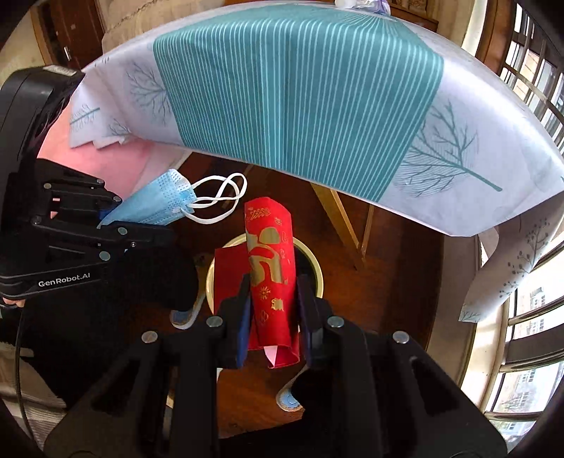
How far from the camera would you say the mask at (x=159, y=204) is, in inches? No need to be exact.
5 in
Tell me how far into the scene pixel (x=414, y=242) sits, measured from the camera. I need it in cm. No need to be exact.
72 cm
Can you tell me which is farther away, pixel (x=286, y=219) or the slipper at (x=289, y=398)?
The slipper at (x=289, y=398)
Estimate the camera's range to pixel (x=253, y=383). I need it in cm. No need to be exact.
51 cm
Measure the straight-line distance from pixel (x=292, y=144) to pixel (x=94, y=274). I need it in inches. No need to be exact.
7 in
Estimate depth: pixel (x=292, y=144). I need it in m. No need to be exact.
0.19 m
